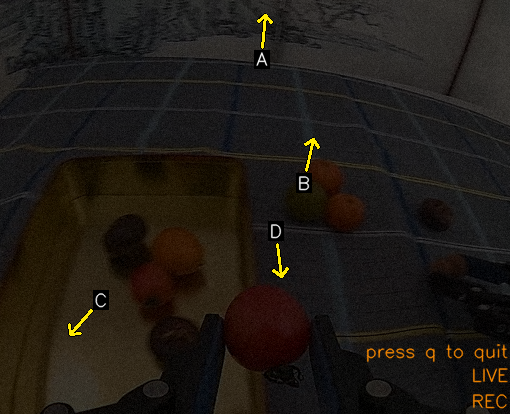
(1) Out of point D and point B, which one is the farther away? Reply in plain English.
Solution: Point B, it's more distant.
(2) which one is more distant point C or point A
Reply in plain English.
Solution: Point A is further.
